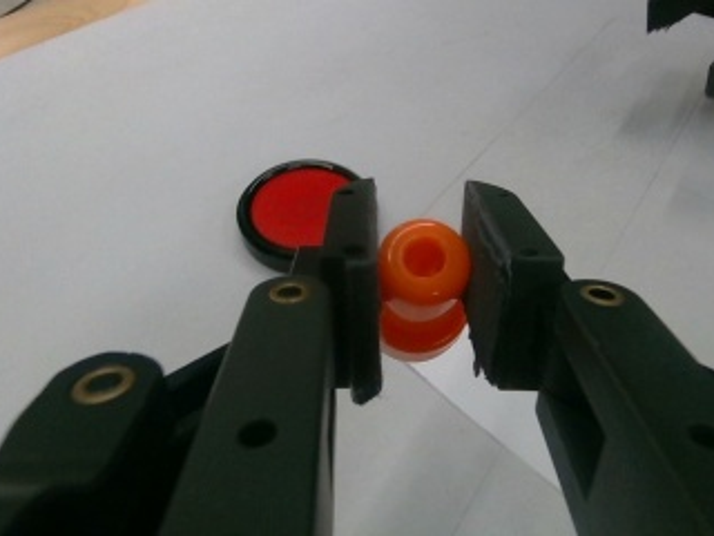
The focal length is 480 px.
Question: What's the depth of point (326,54) in this frame?
[1] 23 centimetres
[2] 15 centimetres
[3] 35 centimetres
Answer: 3

Question: Is the separation between point (253,175) and the camera under 10 centimetres?
[1] No
[2] Yes
Answer: 1

Question: Distance, point (485,164) to point (679,316)?
[1] 4 centimetres
[2] 7 centimetres
[3] 13 centimetres
Answer: 3

Question: Point (576,420) or point (119,128): which one is nearer the camera?
[1] point (119,128)
[2] point (576,420)
Answer: 2

Question: I'd like the distance from the camera to point (420,416).
[1] 19 centimetres
[2] 4 centimetres
[3] 8 centimetres
[4] 41 centimetres
Answer: 1

